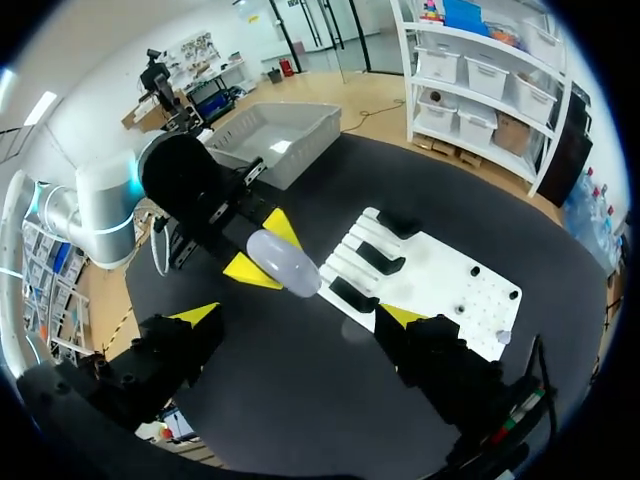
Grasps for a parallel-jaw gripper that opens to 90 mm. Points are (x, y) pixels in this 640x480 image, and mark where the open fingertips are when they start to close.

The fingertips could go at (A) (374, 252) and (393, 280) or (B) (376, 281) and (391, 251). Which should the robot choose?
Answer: B

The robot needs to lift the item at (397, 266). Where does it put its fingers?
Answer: [[371, 275], [386, 251]]

